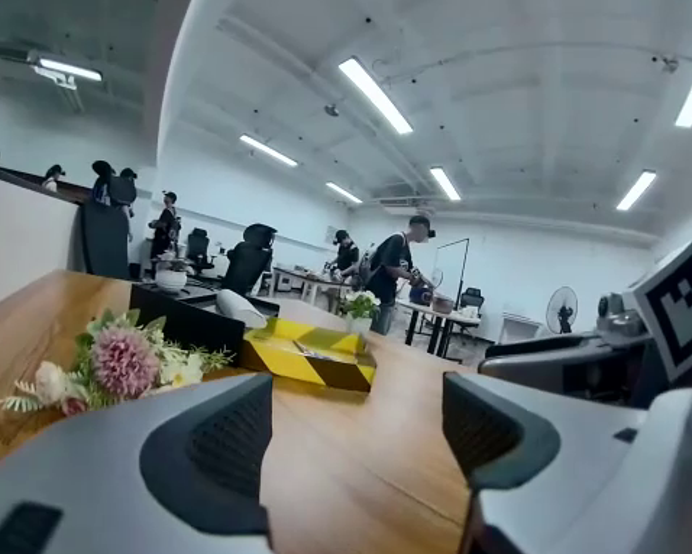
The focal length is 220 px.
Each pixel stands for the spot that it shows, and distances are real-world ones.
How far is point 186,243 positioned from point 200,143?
211.2 centimetres

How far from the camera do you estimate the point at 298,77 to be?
2.317 metres

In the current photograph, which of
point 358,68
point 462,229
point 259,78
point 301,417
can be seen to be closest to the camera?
point 301,417

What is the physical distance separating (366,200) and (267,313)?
225.63 inches

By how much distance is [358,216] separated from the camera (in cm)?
619.8

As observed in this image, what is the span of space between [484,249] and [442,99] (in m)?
3.408

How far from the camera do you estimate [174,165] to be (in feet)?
11.225

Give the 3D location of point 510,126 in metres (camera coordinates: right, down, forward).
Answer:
(2.604, -2.413, 2.540)

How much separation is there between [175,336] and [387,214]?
589.9 cm

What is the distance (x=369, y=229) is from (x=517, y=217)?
3.696 meters

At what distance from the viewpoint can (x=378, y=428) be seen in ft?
0.849

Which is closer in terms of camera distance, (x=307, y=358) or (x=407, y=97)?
(x=307, y=358)

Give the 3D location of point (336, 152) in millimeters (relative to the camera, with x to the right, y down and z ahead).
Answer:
(-225, -2726, 4399)

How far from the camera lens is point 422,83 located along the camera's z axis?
7.563 feet

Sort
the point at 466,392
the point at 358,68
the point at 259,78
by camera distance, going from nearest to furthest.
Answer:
the point at 466,392 < the point at 358,68 < the point at 259,78

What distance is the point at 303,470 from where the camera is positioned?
169 mm

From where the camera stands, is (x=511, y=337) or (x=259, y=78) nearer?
(x=259, y=78)

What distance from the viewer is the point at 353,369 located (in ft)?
1.134

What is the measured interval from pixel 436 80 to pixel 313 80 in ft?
5.544

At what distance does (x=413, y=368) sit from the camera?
1.664 ft

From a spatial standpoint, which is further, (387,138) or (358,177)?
(358,177)

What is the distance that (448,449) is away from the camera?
0.739 ft

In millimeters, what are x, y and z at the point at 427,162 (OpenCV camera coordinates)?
(1756, -2484, 4225)
